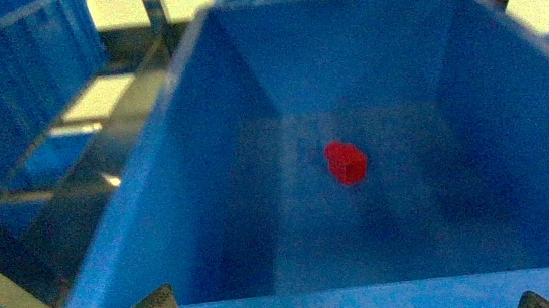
State the lateral offset of the small red block with respect to the gripper tips. Roughly is fine. Say it as you would aloud.
Answer:
twenty-nine millimetres right
Please tell me the depth of the small red block as seen from the camera. Roughly is fine. Say it as you would aloud.
Answer:
four hundred ninety millimetres
